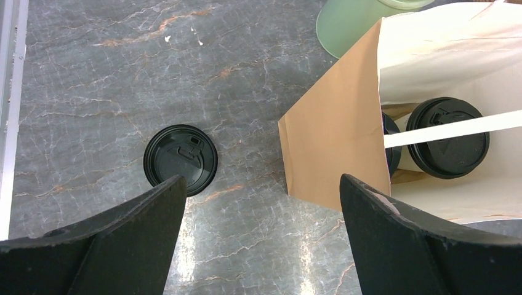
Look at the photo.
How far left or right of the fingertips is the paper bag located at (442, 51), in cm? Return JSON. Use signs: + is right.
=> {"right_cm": 13.6}
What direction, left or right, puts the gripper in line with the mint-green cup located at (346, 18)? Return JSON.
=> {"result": "right"}
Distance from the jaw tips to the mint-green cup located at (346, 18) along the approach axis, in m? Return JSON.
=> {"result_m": 0.270}
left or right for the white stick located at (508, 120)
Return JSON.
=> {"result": "right"}
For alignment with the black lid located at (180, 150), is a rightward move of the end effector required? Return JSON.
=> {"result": false}
